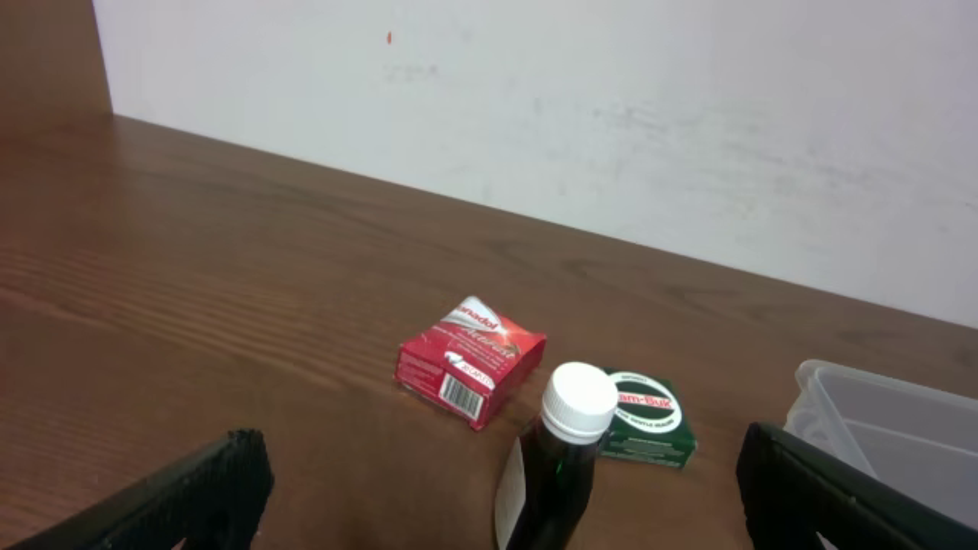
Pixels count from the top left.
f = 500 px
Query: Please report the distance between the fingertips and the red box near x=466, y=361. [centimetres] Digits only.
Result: 22.4
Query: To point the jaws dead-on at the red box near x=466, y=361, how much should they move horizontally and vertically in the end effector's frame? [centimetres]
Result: 1.7 to the left / 11.6 down
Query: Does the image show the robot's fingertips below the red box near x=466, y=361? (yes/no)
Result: yes
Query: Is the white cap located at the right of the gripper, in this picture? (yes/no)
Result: yes
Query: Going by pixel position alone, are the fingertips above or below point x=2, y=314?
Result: below
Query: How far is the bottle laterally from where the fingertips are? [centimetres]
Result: 2.4 to the right
